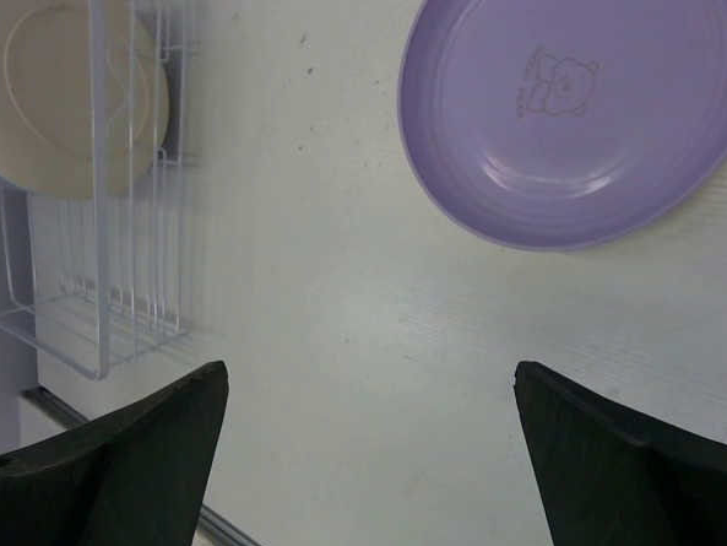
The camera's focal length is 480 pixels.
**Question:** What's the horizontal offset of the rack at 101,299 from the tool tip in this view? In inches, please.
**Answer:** Left 9.5 in.

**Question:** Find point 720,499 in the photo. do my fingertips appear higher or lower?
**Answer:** Higher.

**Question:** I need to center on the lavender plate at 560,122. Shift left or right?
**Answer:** Right.

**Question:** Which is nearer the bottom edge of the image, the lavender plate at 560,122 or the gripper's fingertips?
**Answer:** The gripper's fingertips.

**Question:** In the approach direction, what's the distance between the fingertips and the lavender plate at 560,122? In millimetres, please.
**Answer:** ~187 mm.

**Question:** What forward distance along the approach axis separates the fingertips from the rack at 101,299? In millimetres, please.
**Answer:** ~205 mm.

